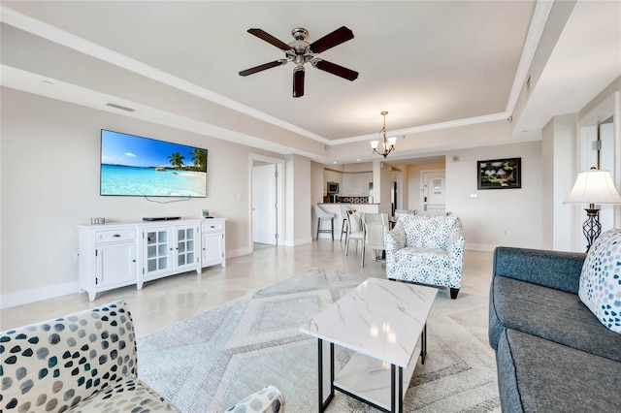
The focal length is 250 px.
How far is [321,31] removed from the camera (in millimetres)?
2312

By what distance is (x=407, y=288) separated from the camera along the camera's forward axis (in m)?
1.90

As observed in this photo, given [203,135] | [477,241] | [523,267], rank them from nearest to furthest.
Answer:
[523,267] < [203,135] < [477,241]

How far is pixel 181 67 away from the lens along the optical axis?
2.92m

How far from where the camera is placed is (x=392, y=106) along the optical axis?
4082 mm

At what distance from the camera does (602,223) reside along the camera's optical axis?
291 centimetres

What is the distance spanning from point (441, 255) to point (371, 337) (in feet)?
6.90

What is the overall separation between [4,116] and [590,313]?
4.93 meters

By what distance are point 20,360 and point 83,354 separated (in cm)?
16

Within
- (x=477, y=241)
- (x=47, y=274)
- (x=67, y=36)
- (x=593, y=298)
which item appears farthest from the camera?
(x=477, y=241)

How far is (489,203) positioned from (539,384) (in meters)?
5.59

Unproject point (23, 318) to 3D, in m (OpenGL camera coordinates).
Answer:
(-2.65, -1.04, -2.33)

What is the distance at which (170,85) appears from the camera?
321 centimetres

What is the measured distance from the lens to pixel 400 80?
10.7 feet

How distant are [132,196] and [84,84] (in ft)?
4.71

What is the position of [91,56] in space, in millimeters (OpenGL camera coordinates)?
(-2221, 1521, -2564)

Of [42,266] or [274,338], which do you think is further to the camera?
[42,266]

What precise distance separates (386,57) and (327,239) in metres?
5.14

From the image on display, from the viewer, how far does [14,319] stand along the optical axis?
91.0 inches

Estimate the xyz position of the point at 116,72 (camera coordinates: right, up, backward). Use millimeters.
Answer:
(-2104, 1461, -2746)

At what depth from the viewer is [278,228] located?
629 centimetres

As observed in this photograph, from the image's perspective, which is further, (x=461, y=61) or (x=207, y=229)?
(x=207, y=229)

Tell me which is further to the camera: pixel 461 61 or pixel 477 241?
pixel 477 241
